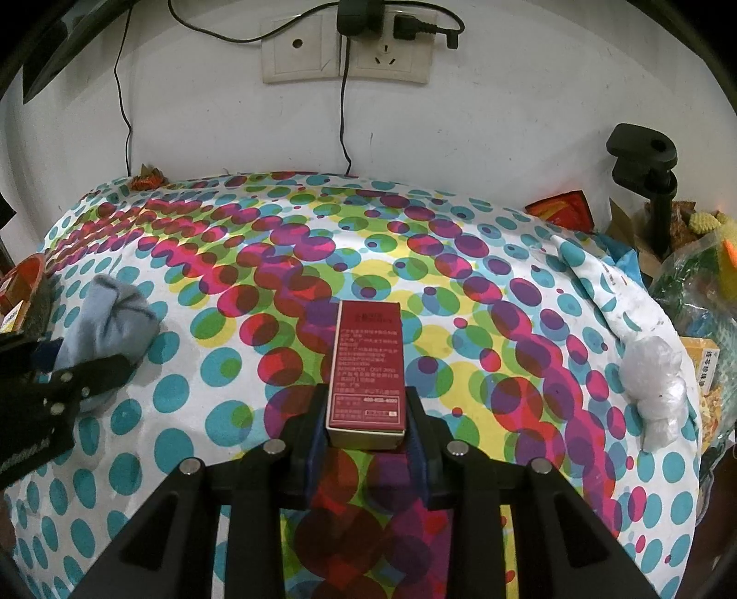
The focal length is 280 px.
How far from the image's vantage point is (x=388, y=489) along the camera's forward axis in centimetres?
10.4

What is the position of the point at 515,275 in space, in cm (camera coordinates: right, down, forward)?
(11.7, -3.3, 19.4)

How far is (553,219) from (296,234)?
28.0 centimetres

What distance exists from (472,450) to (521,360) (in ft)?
0.31

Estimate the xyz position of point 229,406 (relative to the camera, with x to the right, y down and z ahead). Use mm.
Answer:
(-66, 43, 124)

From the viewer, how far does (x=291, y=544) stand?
8.5 cm

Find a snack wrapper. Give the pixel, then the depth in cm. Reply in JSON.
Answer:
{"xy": [145, 180], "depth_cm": 29.4}

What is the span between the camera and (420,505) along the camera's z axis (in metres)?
0.10

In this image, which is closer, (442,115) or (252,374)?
(252,374)

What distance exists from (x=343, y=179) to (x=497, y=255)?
18.0 cm

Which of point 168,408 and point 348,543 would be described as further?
point 168,408

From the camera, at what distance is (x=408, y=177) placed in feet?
0.92

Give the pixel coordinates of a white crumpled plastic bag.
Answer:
(654, 387)

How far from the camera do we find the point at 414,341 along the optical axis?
15.4cm

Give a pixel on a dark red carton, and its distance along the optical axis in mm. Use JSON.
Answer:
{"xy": [367, 364], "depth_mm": 109}

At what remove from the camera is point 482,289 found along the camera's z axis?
7.18 inches

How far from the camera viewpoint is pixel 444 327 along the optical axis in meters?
0.16

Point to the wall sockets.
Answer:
[372, 61]

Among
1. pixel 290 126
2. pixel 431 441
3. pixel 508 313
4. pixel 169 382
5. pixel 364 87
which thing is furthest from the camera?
pixel 290 126

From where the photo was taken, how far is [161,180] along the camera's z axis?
0.31m

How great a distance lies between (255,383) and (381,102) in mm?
270
